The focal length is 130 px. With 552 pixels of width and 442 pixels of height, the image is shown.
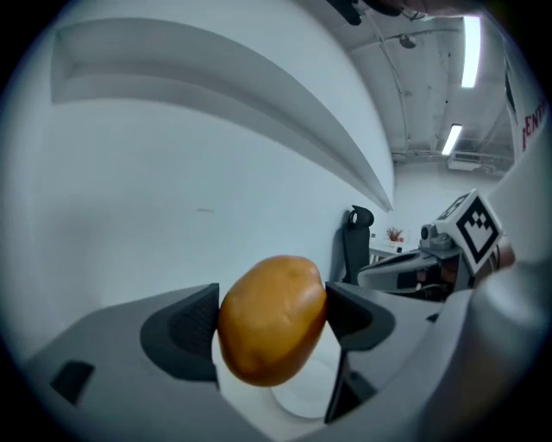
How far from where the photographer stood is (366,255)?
3.208ft

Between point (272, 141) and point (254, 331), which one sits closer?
point (254, 331)

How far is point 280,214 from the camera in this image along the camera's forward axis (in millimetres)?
519

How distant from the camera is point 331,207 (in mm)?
790

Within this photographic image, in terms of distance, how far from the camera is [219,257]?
1.230 ft

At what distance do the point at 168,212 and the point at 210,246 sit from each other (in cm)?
14.7

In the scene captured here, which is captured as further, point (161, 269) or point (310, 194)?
point (310, 194)

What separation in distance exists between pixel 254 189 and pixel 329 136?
532mm

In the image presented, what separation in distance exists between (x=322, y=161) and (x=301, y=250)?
505 millimetres

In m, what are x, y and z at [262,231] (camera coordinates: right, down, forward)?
(-0.050, 0.039, 0.470)

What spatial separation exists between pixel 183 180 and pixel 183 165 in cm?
4.2

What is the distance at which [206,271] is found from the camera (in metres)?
0.351

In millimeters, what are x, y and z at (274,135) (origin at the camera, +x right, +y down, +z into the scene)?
(-6, -333, 456)

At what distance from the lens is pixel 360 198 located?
3.934 feet

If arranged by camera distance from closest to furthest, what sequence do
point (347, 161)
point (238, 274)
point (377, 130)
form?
point (238, 274) < point (347, 161) < point (377, 130)

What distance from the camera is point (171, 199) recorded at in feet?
0.911

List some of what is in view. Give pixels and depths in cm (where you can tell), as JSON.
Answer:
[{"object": "food", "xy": [271, 319], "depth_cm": 5.3}, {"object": "white plate", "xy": [298, 399]}]

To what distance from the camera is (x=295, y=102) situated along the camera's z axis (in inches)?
15.54
